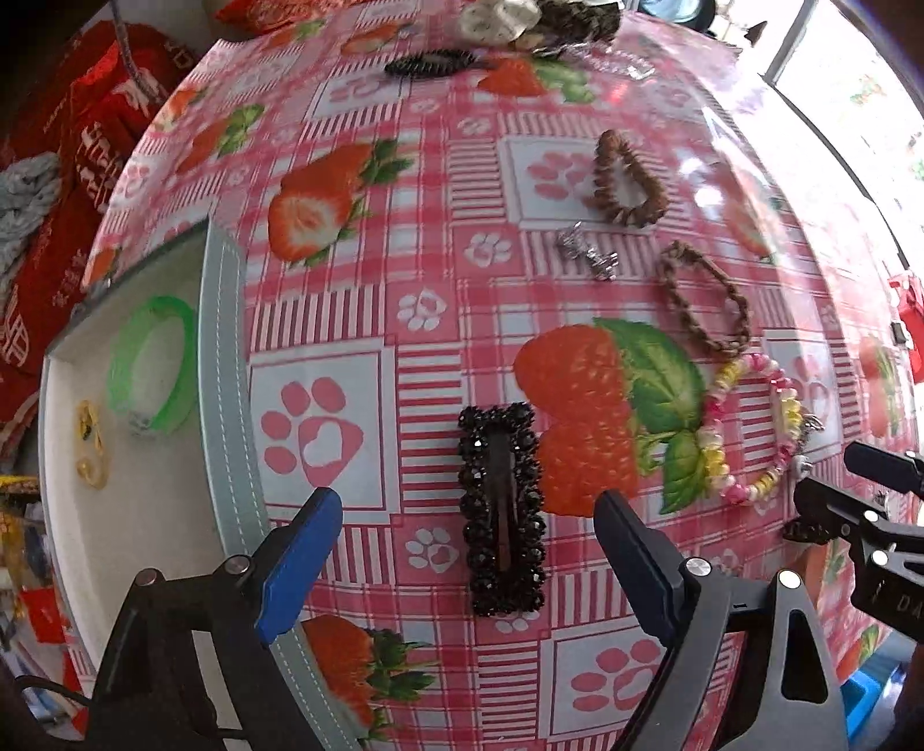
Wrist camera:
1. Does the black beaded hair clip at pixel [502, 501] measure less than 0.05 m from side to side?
Yep.
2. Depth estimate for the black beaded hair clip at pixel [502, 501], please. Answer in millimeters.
The black beaded hair clip at pixel [502, 501] sits about 121 mm away.
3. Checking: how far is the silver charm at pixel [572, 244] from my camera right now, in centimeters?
Close to 14.7 cm.
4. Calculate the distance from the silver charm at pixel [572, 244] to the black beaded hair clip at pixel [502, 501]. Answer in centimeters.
I'd say 11.5 cm.
